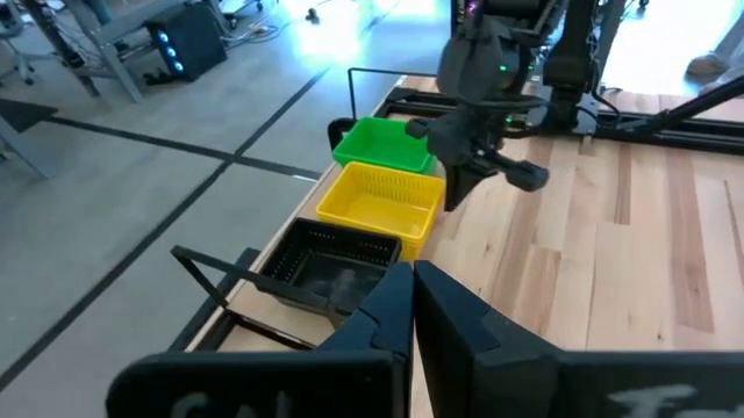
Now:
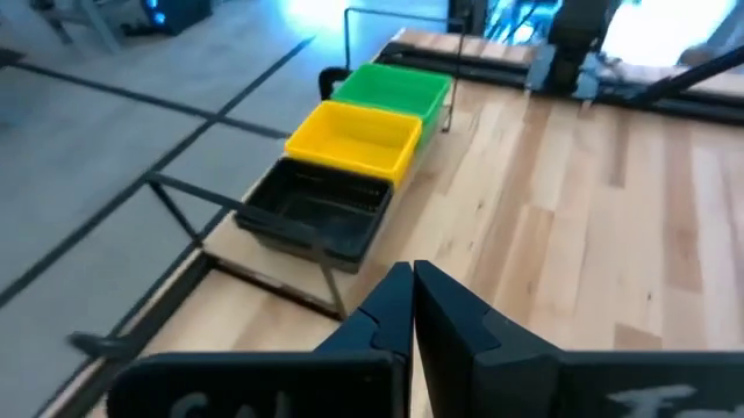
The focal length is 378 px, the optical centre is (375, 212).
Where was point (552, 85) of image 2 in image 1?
[552, 123]
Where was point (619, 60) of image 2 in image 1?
[618, 90]
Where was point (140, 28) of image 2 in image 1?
[160, 77]
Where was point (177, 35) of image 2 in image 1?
[194, 80]
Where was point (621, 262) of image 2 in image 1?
[630, 302]
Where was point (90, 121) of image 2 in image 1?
[115, 168]
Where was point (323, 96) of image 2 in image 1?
[332, 144]
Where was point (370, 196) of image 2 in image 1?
[381, 252]
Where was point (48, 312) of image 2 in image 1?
[80, 358]
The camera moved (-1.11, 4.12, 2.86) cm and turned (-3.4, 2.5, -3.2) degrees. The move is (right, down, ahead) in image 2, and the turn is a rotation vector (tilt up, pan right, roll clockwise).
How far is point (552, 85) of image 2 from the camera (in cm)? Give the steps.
In image 1: (552, 123)
Lens distortion: small
Without the rotation = (552, 123) rotated by (3.4, -2.5, 3.2) degrees = (540, 111)
Disparity in y = 111 - 85 = 26 px
Pixels from centre = 111 - 212 = -101 px
Depth = (focal length * move down - pixels from centre * move ahead) / disparity = (378 * 4.12 - (-101) * 2.86) / 26 = (1557.36 - (-288.86)) / 26 = 1846.22 / 26 = 71.0 cm
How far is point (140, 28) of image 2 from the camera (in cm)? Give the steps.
In image 1: (160, 77)
Lens distortion: small
Without the rotation = (160, 77) rotated by (3.4, -2.5, 3.2) degrees = (141, 34)
Disparity in y = 34 - 28 = 6 px, too small to triangulate
Estimated depth: about 318.3 cm
